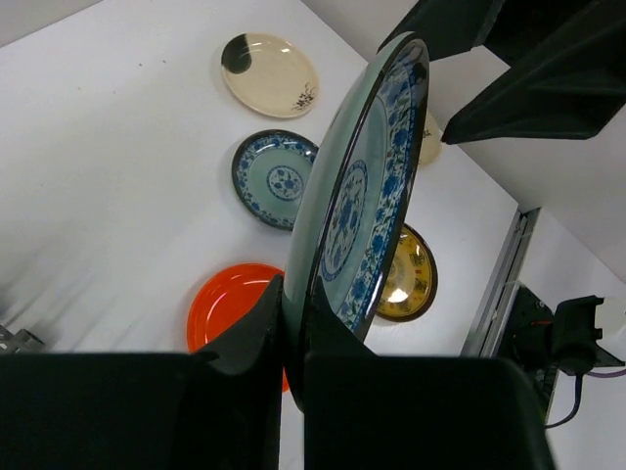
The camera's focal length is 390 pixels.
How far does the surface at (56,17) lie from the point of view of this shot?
18.5 inches
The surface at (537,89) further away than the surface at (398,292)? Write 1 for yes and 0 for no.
0
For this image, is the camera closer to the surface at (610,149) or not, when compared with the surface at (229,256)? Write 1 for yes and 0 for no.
0
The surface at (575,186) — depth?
26.3 inches
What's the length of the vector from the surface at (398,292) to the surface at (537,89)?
16.3 inches
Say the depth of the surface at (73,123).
17.3 inches
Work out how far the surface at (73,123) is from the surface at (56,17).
5.9 inches
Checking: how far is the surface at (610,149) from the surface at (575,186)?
3.4 inches
